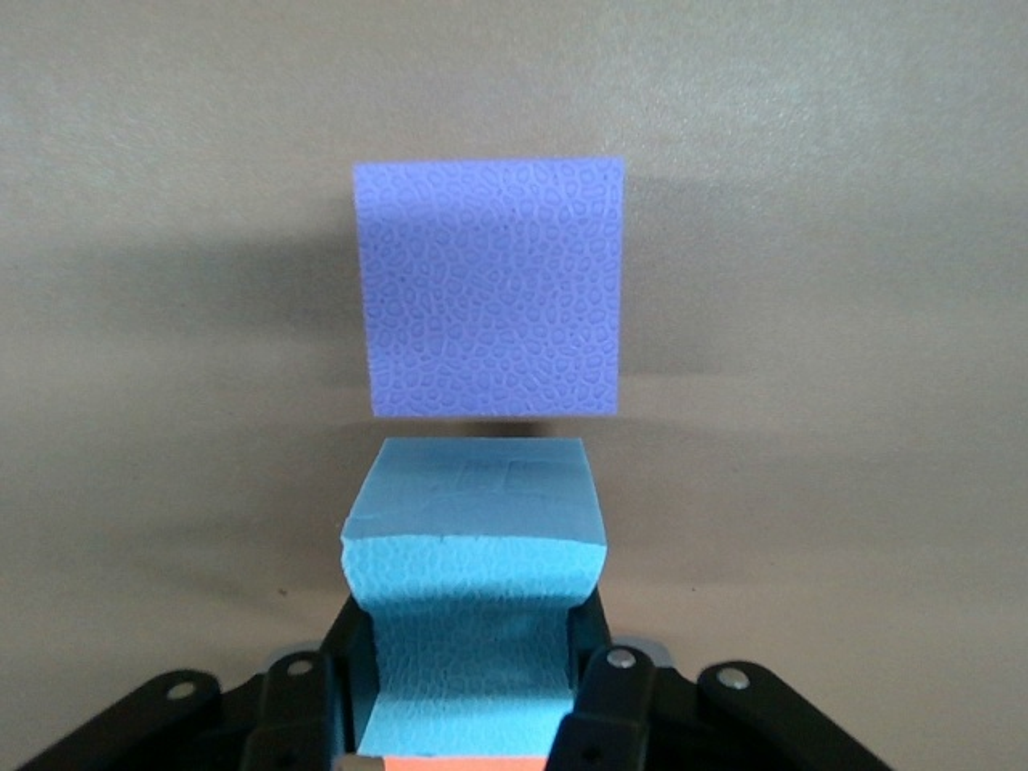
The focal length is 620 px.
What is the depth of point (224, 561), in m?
0.235
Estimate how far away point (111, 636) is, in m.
0.247
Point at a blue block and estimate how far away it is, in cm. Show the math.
Position in the image: (476, 542)
Edges: (357, 597), (585, 597)
Span in the image = 585 - 357 = 228 px
Physical span ~ 4.9 cm
Depth = focal length * physical span / span in the image = 620 * 4.9 / 228 = 13.3 cm
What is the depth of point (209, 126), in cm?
19.0
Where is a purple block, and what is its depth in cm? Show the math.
Position in the image: (490, 257)
Edges: (363, 291), (618, 285)
Span in the image = sqrt((618 - 363)**2 + (291 - 285)**2) = 255 px
Physical span ~ 5.8 cm
Depth = focal length * physical span / span in the image = 620 * 5.8 / 255 = 14.1 cm
